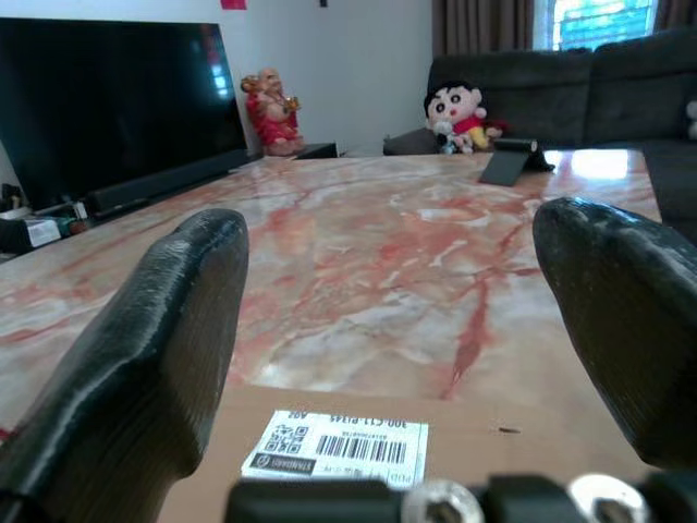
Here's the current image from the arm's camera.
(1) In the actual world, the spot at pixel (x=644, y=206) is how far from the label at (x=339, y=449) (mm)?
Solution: 480 mm
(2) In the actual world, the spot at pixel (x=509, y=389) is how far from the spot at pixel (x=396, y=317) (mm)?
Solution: 116 mm
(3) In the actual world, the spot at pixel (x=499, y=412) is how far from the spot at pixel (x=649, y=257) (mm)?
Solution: 214 mm
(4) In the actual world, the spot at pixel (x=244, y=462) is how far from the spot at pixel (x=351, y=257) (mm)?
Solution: 282 mm
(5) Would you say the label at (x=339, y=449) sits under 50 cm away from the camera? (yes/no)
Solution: yes
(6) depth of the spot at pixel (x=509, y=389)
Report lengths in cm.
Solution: 27.2 cm
